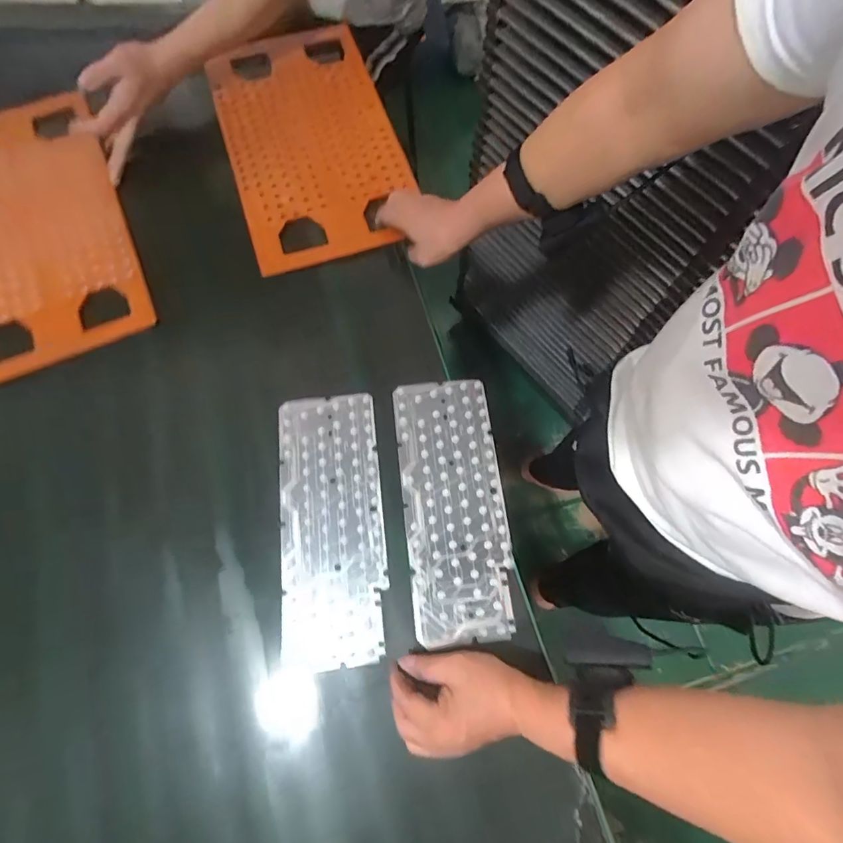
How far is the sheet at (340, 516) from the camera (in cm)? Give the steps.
Endpoints: (332, 396), (335, 670)
Actual size ≈ 30.0 cm
Size in pixels = √((335 - 332)² + (670 - 396)²) = 274 px
Focal length ≈ 470 px
Distance from the camera = focal length × actual size / size in pixels = 470 × 30.0 / 274 = 51.5 cm
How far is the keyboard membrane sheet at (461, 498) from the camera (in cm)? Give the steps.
Endpoints: (442, 382), (469, 645)
Actual size ≈ 29.2 cm
Size in pixels = √((469 - 442)² + (645 - 382)²) = 264 px
Distance from the camera = focal length × actual size / size in pixels = 470 × 29.2 / 264 = 52.0 cm
